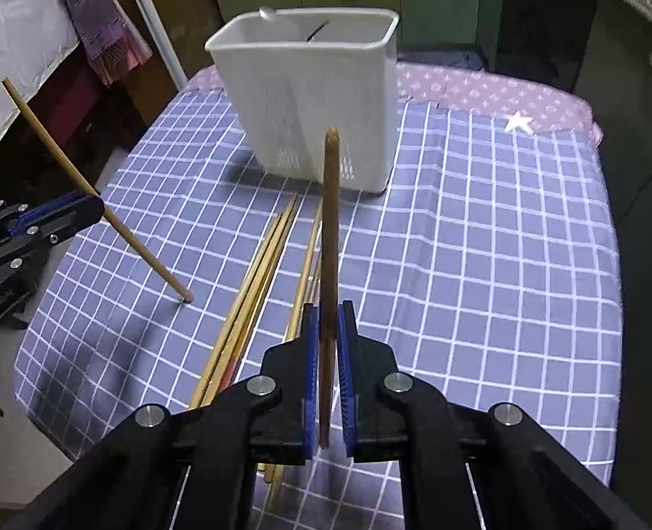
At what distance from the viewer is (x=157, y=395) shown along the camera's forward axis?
10.46 inches

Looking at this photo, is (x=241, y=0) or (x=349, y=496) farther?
(x=241, y=0)

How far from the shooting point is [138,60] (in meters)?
1.043

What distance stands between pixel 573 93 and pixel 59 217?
3.838 feet

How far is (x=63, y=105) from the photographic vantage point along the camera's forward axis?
0.975m

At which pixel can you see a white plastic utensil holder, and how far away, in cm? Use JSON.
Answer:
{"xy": [307, 92], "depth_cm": 24.0}

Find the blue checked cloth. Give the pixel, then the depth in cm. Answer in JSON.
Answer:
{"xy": [497, 254], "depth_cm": 28.0}

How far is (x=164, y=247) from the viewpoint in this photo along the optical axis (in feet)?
1.109

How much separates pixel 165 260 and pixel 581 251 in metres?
0.400

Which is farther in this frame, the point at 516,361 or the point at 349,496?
the point at 516,361

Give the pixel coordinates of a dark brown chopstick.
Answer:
[330, 243]

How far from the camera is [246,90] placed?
0.256 m

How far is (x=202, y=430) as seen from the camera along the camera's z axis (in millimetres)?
68

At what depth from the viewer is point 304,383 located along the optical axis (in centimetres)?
8.8

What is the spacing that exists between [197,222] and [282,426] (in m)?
0.308

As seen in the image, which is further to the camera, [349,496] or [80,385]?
[80,385]

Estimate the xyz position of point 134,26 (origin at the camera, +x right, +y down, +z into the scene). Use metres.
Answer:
(-0.687, -0.829, 0.916)

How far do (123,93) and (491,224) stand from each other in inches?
60.95

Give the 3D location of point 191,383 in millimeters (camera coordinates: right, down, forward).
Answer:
(-110, 100, 268)

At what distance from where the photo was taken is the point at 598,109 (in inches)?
26.21
